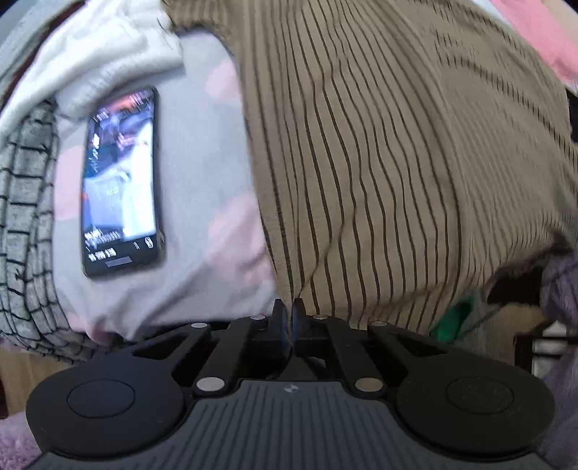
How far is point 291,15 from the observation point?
0.205 meters

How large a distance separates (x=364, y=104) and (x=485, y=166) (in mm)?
125

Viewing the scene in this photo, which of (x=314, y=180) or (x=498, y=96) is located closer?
(x=314, y=180)

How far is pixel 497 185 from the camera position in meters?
0.192

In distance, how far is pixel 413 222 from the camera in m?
0.182

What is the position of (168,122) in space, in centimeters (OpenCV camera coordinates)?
(-9.1, -8.5, 17.3)

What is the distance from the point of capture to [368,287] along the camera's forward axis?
0.173m

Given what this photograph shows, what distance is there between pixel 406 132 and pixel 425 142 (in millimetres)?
18

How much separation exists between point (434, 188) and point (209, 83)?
19.4cm

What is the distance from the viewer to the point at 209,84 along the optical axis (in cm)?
18.4

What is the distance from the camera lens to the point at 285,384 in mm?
60

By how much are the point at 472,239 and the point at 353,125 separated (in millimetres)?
131

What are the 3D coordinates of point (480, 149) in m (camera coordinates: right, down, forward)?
(0.175, -0.082, 0.196)

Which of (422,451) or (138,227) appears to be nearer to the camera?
(422,451)

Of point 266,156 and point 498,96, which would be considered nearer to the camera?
point 266,156

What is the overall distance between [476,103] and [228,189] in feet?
0.863

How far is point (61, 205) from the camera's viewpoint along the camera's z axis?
0.149 m

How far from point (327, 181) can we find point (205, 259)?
0.093m

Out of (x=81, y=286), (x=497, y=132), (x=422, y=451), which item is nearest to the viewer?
(x=422, y=451)

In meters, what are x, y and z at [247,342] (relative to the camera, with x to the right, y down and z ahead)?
(-0.014, 0.034, 0.082)

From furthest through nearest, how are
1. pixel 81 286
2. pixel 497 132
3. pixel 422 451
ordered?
pixel 497 132, pixel 81 286, pixel 422 451

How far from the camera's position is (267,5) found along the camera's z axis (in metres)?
0.206

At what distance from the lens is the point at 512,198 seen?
193 mm
